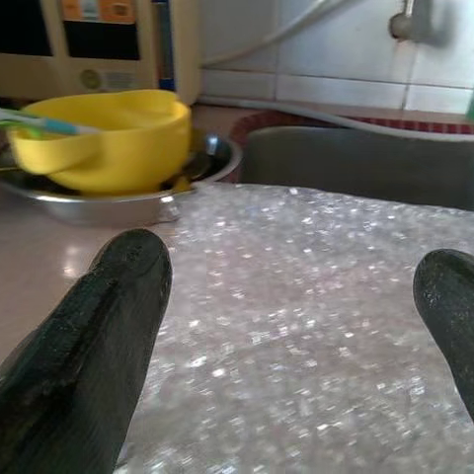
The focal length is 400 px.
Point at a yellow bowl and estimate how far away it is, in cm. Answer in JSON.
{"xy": [141, 148], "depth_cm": 24.1}
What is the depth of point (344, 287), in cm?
17.2
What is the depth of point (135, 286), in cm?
7.7
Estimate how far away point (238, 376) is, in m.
0.137
